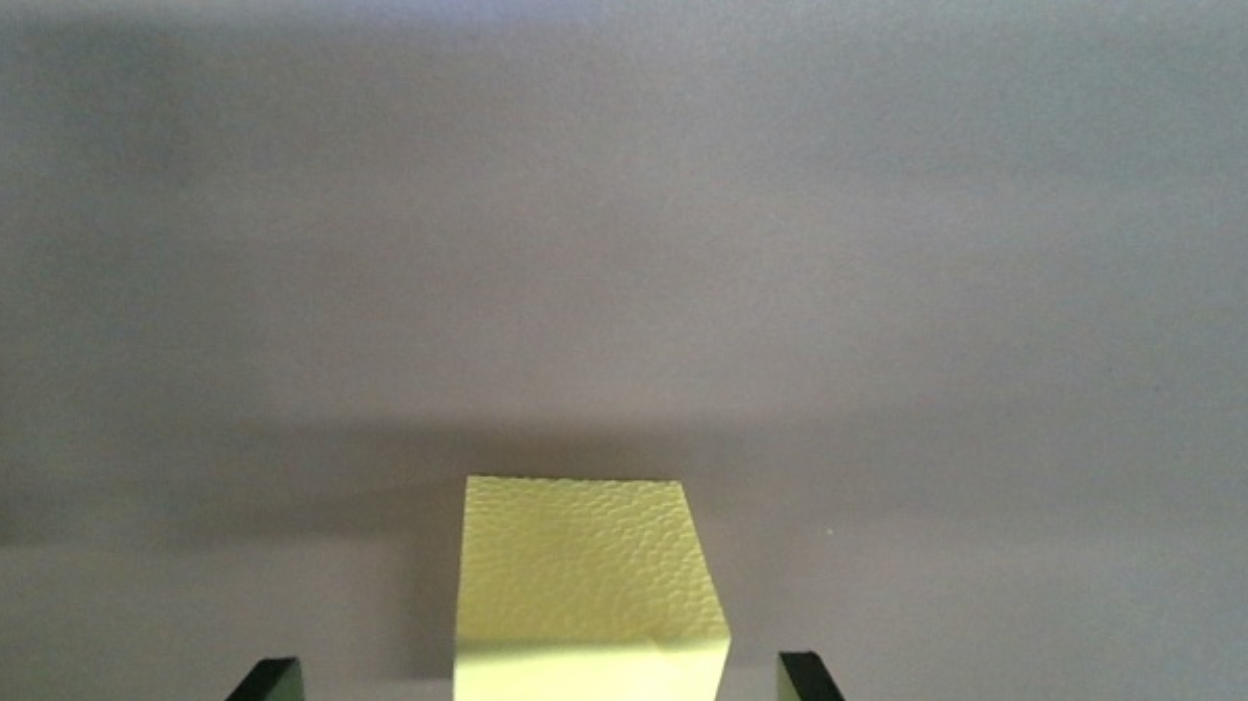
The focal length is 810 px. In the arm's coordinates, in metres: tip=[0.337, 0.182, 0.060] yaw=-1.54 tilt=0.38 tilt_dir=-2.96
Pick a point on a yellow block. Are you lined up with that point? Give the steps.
Yellow block: pixel (593, 635)
Where the gripper would land: (541, 618)
Error right in the image: about 0.011 m
Error up in the image: about -0.001 m
Image right, in the arm's axes = (cos(yaw), sin(yaw)) = (cos(-1.54), sin(-1.54)) = (0.031, -1.000)
Image up, in the arm's axes = (-sin(yaw), cos(yaw)) = (1.000, 0.031)
Move = error right * image right + error up * image up = 0.011 * (0.031, -1.000) + (-0.001) * (1.000, 0.031) = (-0.001, -0.011) m
Goal = tip + move = (0.337, 0.182) + (-0.001, -0.011) = (0.336, 0.171) m
Distance to move = sqrt((-0.001)^2 + (-0.011)^2) = 0.011 m
Lined up (within 0.02 m)? 0.011 < 0.02, so yes
